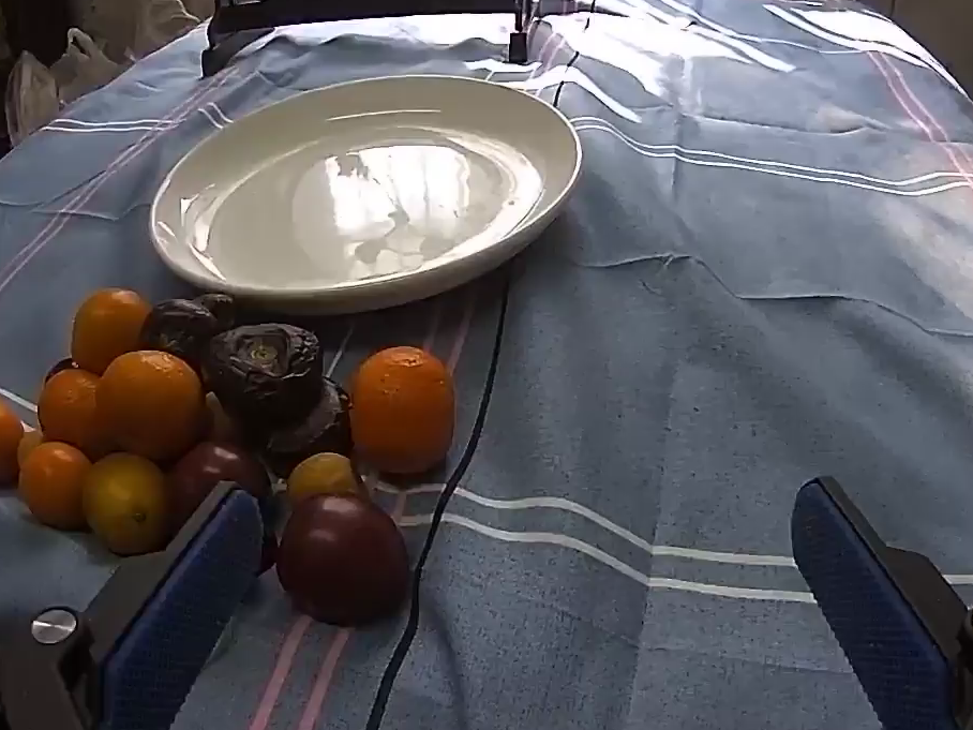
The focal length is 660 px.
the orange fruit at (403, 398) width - 0.037 meters
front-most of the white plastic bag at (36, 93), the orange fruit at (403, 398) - The orange fruit
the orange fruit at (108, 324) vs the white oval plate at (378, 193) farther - The white oval plate
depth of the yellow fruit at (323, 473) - 0.214 meters
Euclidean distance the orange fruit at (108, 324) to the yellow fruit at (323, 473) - 0.120 meters
